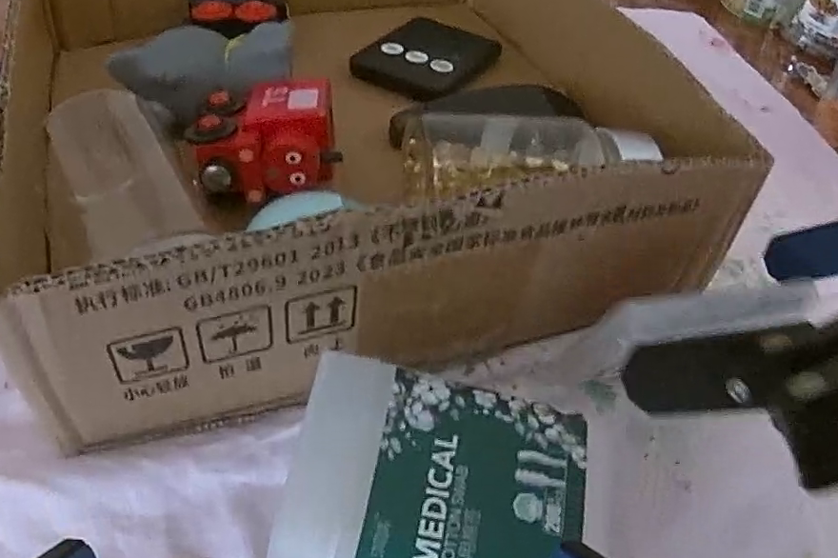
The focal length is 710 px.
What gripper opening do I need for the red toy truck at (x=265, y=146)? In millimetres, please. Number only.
47

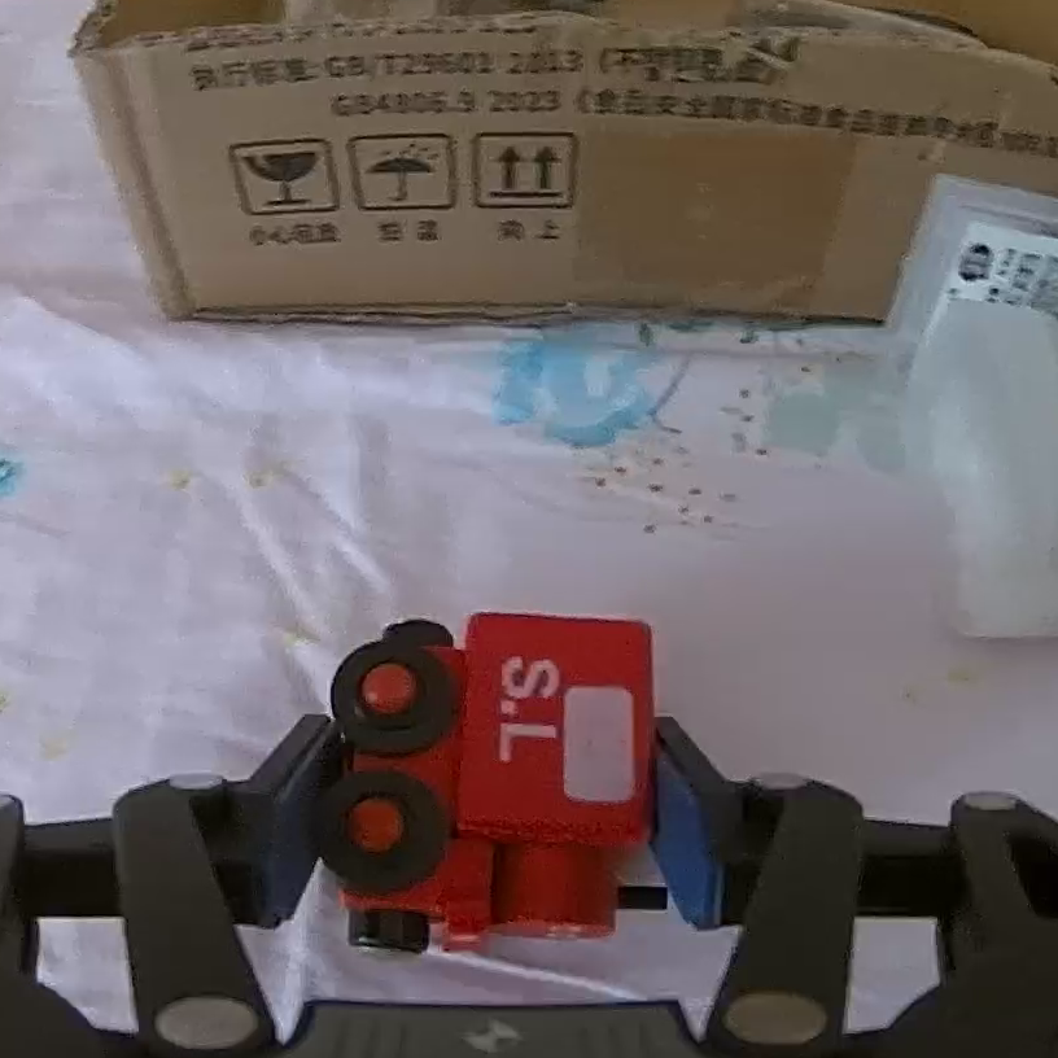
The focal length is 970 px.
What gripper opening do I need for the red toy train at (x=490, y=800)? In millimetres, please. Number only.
43

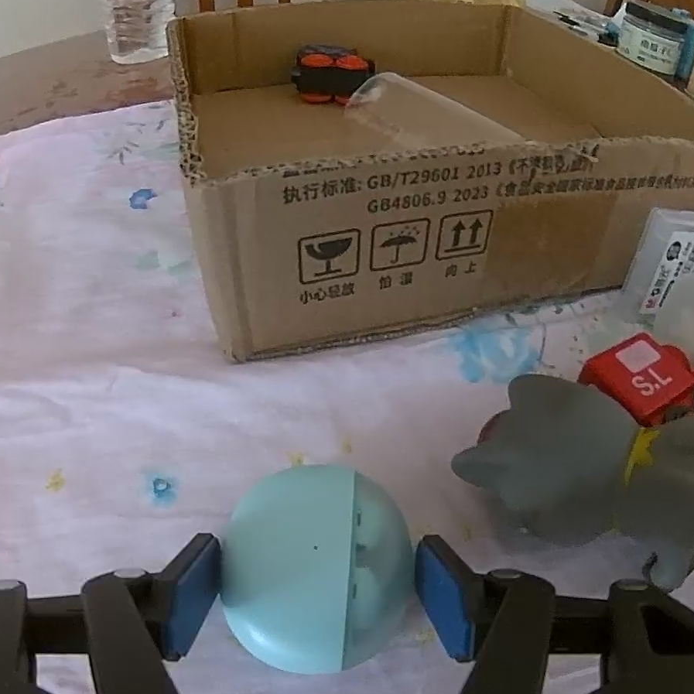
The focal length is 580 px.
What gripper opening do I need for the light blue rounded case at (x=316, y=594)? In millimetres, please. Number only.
47

